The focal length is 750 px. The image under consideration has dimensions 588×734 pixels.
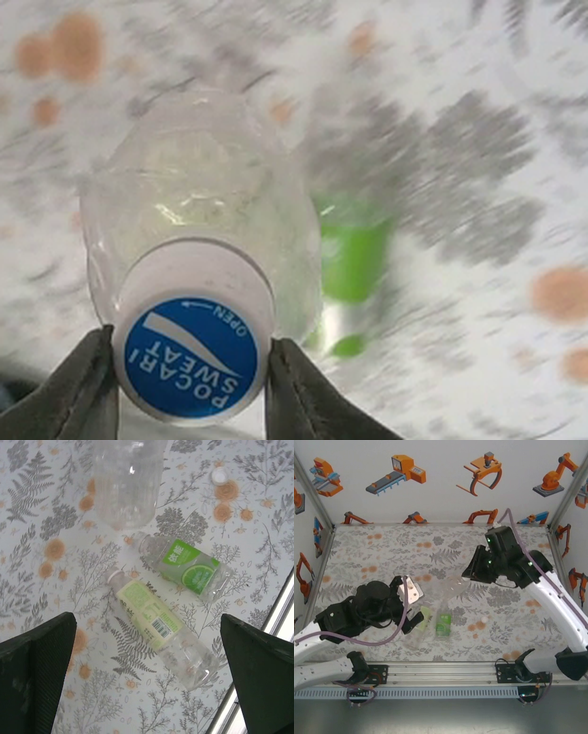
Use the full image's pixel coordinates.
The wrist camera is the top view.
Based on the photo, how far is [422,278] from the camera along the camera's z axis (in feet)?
1.379

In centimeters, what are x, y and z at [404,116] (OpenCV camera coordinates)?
(5.7, -5.4, 40.4)

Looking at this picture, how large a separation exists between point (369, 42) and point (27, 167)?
273mm

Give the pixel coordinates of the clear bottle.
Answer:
(203,193)

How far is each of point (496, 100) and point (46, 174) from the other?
313 millimetres

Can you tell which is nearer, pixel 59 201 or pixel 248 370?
pixel 248 370

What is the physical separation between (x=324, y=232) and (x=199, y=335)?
250 millimetres

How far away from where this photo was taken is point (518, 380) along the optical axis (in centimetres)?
41.0

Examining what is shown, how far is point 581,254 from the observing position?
38.2 cm

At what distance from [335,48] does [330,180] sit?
7.3cm

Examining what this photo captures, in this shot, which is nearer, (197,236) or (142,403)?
(142,403)

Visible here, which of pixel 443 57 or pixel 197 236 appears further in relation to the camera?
pixel 443 57

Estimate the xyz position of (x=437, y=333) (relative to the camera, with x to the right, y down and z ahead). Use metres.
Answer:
(0.079, 0.063, 0.424)

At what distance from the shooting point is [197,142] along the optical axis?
177mm

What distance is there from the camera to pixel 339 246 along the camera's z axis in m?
0.375

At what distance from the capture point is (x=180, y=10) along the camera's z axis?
1.467ft

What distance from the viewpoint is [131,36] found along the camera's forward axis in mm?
467

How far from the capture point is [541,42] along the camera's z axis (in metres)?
0.369
